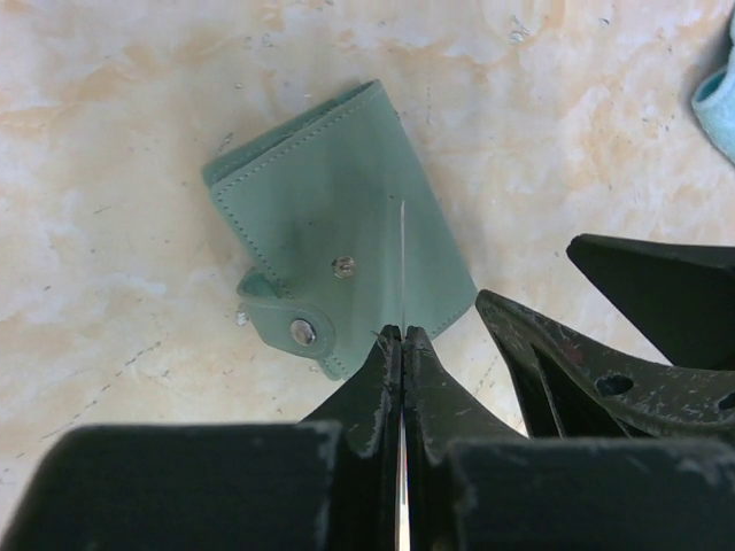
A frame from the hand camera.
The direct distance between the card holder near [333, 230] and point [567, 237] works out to 0.142 m.
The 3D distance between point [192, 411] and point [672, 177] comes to 0.291 m.
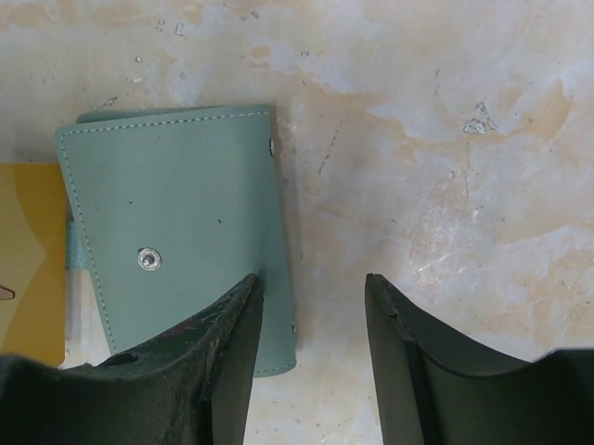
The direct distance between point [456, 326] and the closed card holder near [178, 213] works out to 0.120 m.
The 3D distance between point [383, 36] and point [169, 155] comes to 0.087 m.
